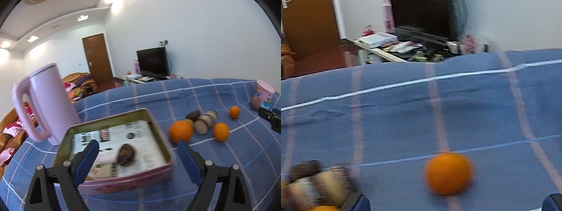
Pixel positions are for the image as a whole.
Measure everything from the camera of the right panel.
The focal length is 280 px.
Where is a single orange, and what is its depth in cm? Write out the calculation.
Pixel: (448, 174)
Opposite edges: (424, 174), (473, 174)
Size in pixels = 473 - 424 = 49 px
Real size ≈ 3.9 cm
Distance from the camera = focal length * real size / size in pixels = 280 * 3.9 / 49 = 22.3 cm
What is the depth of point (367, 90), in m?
0.308
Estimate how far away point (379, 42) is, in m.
1.991
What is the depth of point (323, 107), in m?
0.300
